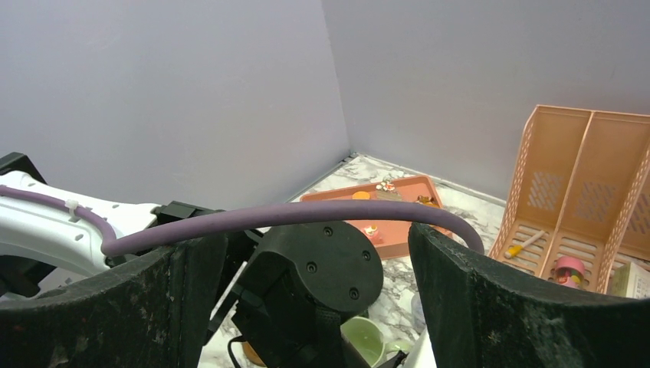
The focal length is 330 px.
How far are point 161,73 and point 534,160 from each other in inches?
29.61

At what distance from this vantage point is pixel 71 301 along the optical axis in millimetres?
64

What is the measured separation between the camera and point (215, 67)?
0.744 m

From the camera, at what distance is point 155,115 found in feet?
2.260

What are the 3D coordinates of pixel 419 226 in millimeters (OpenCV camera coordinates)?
(37, 16, 132)

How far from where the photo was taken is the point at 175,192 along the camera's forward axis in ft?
2.528

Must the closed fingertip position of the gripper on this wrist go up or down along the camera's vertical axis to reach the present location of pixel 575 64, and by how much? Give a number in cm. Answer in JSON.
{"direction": "up", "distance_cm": 22.5}

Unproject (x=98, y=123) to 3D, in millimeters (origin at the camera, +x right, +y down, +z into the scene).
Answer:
(-433, -120, 625)

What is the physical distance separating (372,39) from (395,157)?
337 millimetres

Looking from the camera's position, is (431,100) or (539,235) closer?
(539,235)

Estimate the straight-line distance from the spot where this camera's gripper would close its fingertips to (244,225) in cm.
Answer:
4.9

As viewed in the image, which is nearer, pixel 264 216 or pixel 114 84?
pixel 264 216

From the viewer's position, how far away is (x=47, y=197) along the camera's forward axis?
0.870 ft

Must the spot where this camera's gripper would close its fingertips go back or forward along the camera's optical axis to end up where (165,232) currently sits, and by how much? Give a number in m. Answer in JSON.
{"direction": "back", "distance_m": 0.042}

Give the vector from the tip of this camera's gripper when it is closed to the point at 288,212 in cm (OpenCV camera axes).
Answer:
(-0.7, -1.1, -4.5)

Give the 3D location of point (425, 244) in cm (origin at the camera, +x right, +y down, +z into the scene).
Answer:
(3.7, 2.2, 12.3)

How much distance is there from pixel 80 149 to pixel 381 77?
0.693 m

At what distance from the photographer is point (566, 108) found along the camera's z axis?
0.548 metres

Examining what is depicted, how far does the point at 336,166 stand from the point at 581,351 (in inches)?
40.39

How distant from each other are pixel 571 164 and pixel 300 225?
2.010 feet

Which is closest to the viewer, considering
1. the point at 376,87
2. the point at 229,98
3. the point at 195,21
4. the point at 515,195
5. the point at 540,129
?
the point at 540,129

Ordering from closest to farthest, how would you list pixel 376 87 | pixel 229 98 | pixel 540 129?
pixel 540 129, pixel 229 98, pixel 376 87

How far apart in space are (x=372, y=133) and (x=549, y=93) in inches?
19.20

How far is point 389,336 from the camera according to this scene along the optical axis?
0.575m

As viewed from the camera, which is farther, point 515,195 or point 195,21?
point 195,21

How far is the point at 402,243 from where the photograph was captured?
699 mm

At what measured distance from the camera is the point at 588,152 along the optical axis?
559 mm
